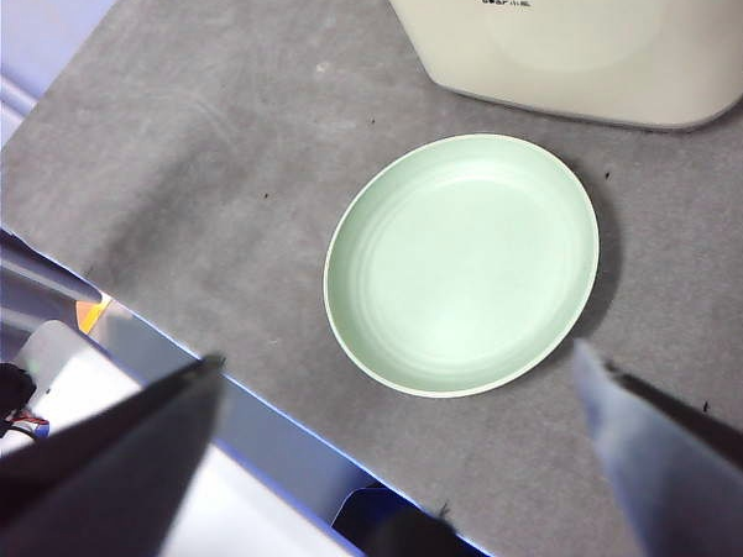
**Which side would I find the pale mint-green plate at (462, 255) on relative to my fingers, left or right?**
Right

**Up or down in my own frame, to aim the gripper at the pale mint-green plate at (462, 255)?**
Down

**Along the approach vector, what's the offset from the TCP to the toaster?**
21.7 centimetres

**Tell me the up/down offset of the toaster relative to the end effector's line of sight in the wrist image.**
7.1 centimetres up

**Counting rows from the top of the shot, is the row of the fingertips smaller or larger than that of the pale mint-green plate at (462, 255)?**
Larger

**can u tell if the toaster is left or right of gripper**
Right

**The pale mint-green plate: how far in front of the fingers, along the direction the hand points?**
26.5 centimetres

